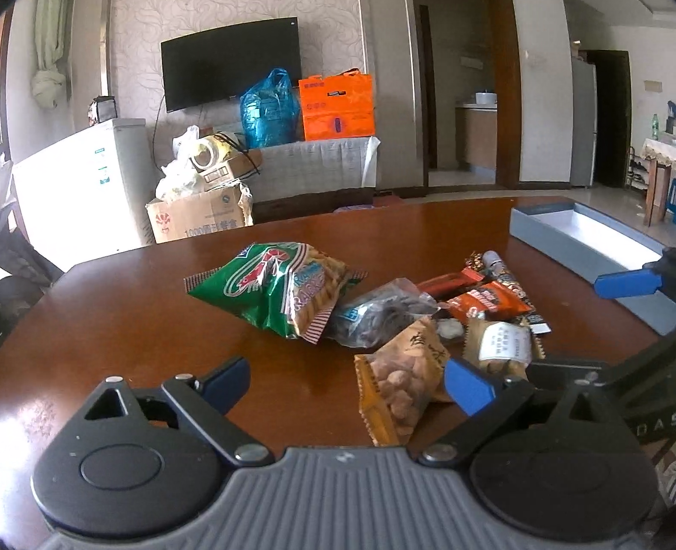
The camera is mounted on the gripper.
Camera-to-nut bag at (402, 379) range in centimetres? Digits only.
18.5
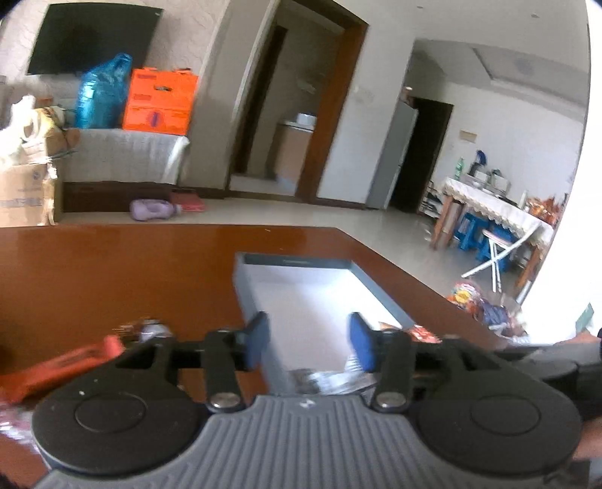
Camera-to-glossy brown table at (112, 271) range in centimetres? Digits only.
29.1
